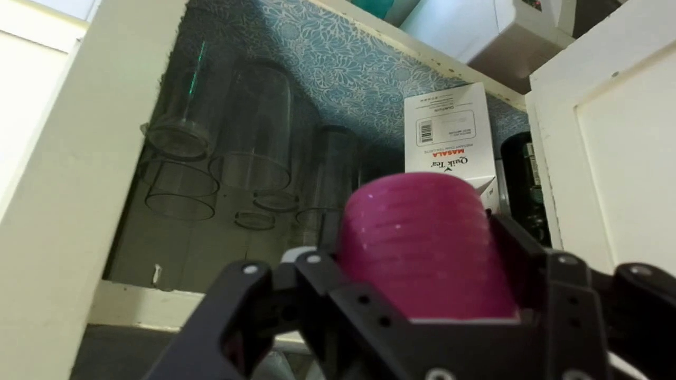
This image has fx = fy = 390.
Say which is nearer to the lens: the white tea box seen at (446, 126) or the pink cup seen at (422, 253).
The pink cup
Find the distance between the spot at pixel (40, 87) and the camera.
Around 57.1 cm
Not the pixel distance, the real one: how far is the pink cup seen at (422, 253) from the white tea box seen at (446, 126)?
Around 34.1 cm
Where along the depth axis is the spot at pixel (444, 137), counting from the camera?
Around 44.1 cm
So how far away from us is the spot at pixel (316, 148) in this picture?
Around 52.8 cm
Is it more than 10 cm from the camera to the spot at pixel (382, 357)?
No
